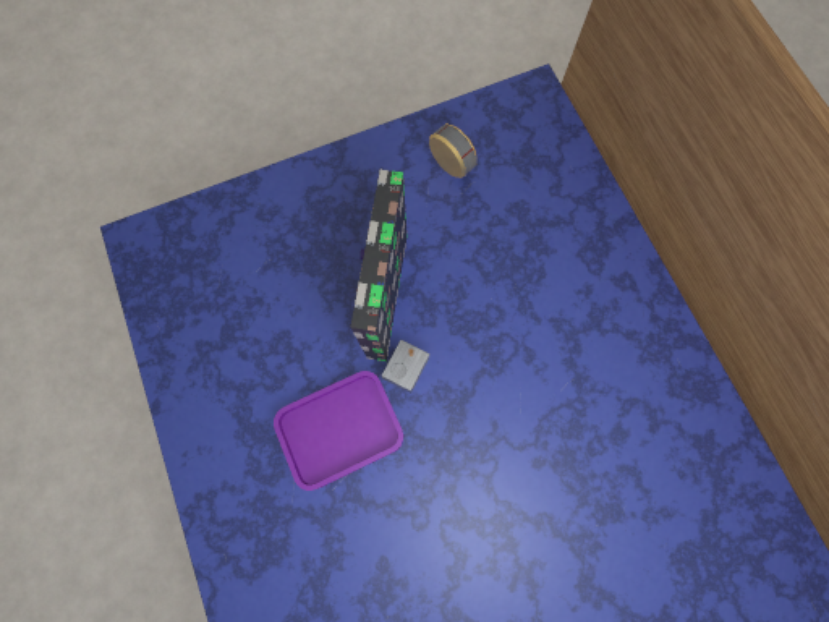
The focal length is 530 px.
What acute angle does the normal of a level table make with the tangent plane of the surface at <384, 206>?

around 90°

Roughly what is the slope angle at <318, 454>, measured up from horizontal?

around 0°

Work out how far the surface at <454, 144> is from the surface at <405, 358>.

around 34.3 centimetres

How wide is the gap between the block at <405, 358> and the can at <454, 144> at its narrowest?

around 29.1 centimetres

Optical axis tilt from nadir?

around 16°

